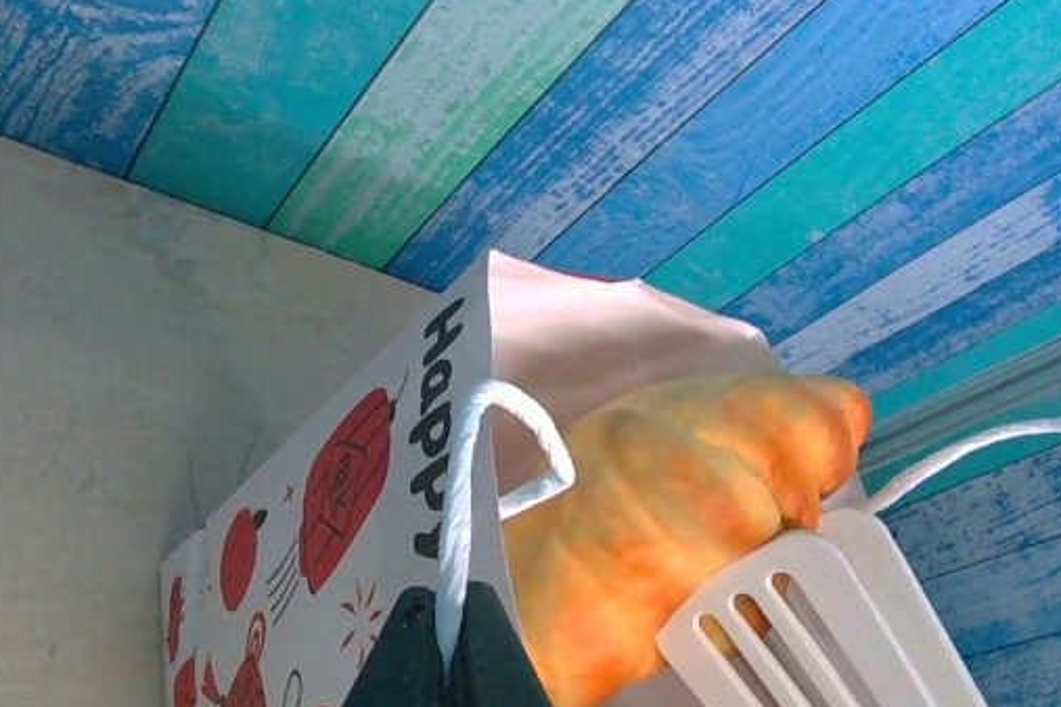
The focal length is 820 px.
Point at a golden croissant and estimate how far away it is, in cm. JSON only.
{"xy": [668, 511], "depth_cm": 19.9}
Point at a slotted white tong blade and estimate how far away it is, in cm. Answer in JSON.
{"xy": [833, 680], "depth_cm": 19.9}
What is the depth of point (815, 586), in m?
0.20
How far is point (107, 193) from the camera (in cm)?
47.2
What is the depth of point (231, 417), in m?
0.45
